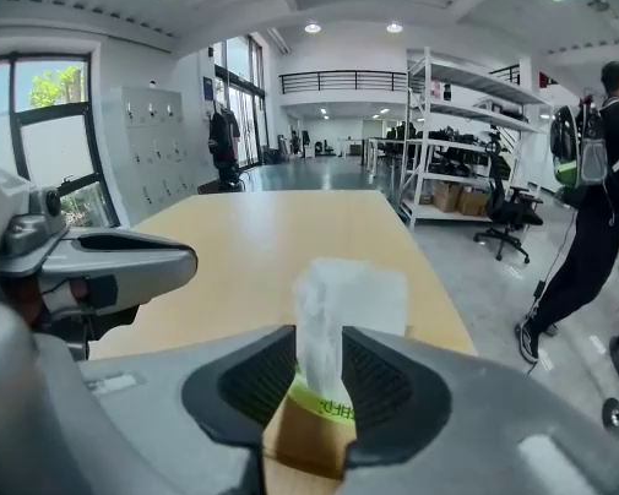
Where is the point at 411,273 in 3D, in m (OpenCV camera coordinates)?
(0.181, 0.049, 0.304)

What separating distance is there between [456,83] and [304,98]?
13.414ft

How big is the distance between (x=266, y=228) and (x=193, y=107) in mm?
3281

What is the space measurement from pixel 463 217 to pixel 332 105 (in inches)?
179.87

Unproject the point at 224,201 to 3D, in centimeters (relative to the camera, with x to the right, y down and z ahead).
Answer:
(-37.8, -20.1, 77.5)

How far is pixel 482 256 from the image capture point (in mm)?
1394

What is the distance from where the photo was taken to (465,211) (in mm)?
1752

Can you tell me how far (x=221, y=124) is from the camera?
2.277m

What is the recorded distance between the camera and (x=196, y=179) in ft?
8.831

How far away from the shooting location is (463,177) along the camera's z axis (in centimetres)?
162.4

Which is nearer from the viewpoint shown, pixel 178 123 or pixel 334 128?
pixel 178 123

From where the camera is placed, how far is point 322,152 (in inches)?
196.32

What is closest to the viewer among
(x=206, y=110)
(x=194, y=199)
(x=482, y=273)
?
(x=194, y=199)

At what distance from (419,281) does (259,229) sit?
40.4 centimetres

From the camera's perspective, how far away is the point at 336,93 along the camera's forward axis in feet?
13.570

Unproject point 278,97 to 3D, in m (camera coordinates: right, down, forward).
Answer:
(-0.911, -4.218, 4.295)

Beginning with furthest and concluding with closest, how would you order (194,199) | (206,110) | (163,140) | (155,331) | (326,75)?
(326,75) > (206,110) > (163,140) > (194,199) > (155,331)

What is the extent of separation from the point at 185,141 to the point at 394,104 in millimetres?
5315

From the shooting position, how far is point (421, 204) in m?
2.087

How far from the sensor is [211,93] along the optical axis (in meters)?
2.512

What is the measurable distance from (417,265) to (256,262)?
31.5 cm

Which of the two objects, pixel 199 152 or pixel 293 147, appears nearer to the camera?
pixel 199 152

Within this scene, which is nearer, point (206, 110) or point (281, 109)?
point (206, 110)
